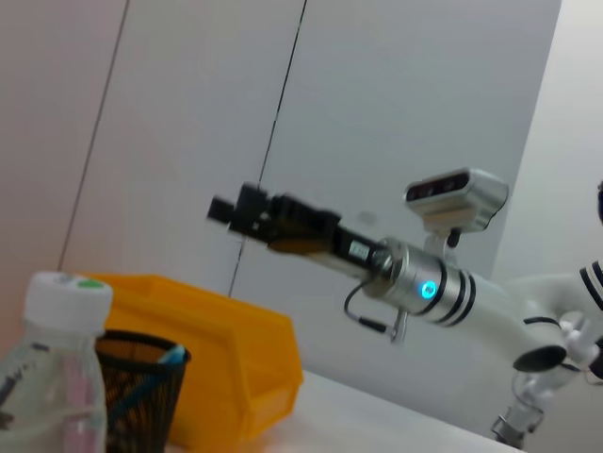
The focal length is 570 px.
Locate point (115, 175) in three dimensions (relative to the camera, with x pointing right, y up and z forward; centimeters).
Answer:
(-20.6, 6.2, 66.0)

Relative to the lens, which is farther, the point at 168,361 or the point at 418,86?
the point at 418,86

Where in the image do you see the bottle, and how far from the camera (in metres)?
(52, 378), 0.225 metres

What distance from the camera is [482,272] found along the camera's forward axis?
0.863m

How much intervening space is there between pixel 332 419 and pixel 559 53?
2147mm

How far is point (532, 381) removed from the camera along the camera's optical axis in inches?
72.71

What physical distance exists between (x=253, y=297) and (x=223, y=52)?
0.404 m

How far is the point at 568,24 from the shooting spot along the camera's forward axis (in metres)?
2.336

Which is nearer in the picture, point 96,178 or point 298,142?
point 96,178

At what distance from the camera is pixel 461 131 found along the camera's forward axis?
0.884m

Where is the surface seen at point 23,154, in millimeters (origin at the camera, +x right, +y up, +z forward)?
(-255, 70, 544)

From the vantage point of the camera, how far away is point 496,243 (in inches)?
33.92

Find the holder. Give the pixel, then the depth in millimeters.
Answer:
[141, 396], 404 millimeters

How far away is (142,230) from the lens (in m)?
0.729

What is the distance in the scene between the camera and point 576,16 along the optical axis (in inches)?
91.62

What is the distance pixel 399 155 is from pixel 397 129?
42mm

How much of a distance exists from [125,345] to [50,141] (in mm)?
230

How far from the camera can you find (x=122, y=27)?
0.622 metres

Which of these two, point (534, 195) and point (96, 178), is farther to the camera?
point (534, 195)
